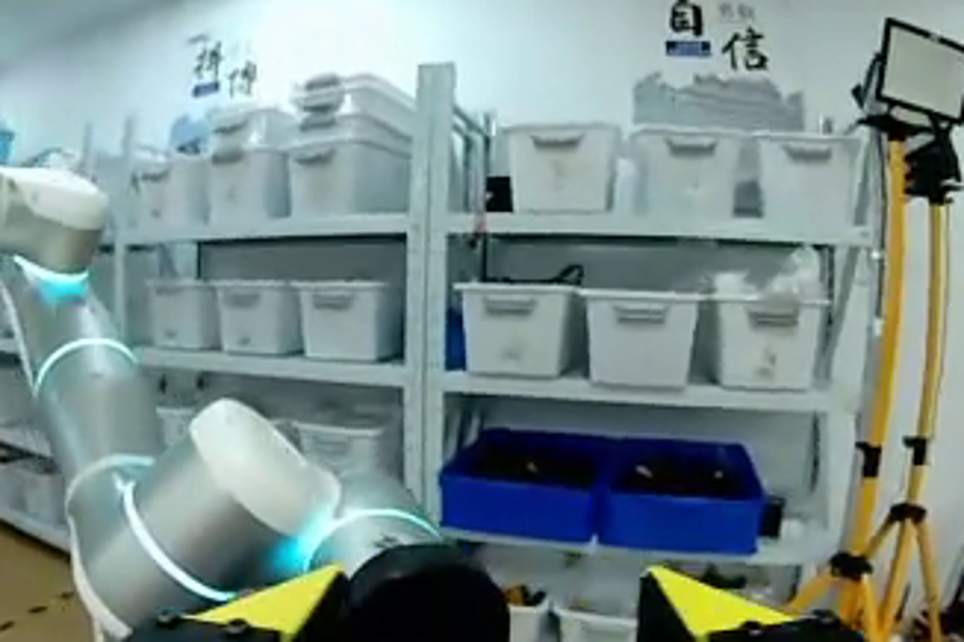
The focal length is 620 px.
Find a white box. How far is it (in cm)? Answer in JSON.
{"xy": [641, 328], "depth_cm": 143.4}
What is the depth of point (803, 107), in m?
1.837
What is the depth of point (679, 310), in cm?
140.0
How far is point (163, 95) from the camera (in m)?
2.419
